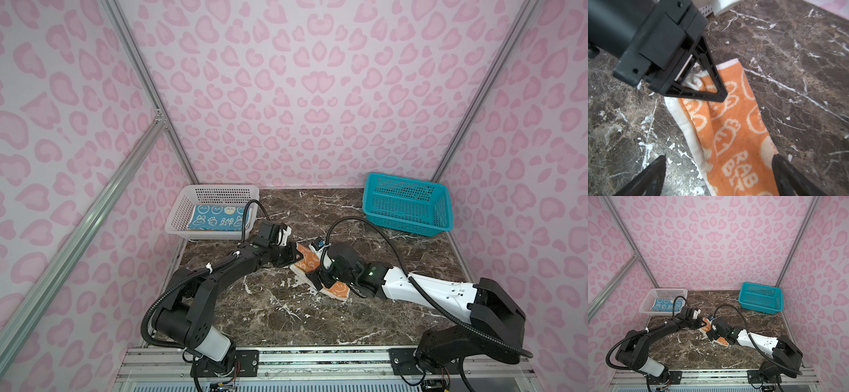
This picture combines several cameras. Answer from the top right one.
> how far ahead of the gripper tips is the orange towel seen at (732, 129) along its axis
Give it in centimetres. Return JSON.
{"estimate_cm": 7.4}
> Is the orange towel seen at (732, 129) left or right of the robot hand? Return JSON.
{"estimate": "right"}
